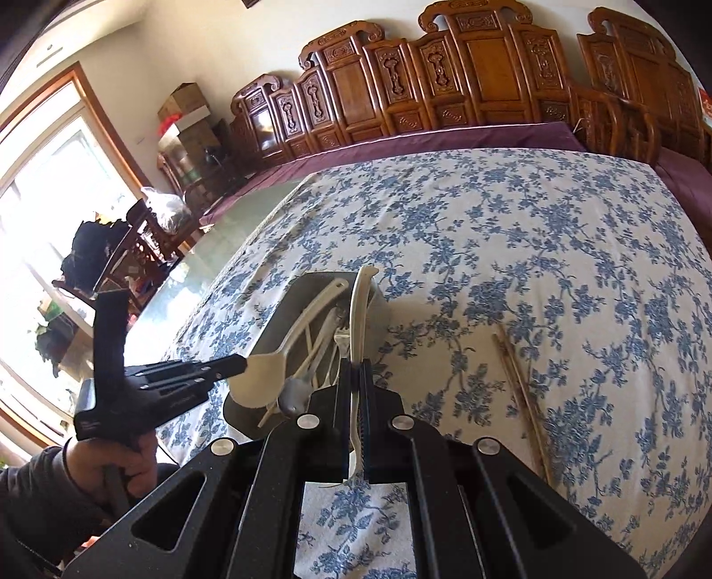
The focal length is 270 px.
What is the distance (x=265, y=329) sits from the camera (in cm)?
30.7

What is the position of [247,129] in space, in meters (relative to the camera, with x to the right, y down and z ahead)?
(-0.753, -1.206, 1.552)

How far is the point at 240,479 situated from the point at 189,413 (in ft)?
1.221

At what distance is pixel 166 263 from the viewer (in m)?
1.219

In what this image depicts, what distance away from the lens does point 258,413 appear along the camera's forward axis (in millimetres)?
262

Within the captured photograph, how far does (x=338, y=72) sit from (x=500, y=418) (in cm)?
155.1

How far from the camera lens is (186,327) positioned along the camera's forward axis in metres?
0.499

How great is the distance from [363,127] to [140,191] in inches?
70.58

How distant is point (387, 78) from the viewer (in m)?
0.976

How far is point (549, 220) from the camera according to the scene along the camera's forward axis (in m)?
0.312

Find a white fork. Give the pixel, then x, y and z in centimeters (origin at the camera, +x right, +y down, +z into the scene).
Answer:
[358, 312], at (0.2, 0.6, 13.0)

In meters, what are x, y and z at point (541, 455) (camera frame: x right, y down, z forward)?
(0.154, 0.127, 0.159)

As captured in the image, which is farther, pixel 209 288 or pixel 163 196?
pixel 163 196

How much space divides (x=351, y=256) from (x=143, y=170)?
2.216 m

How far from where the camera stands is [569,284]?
0.797 ft

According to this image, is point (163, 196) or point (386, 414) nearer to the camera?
point (386, 414)

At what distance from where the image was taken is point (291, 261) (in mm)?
487

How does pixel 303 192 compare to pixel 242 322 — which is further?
pixel 303 192
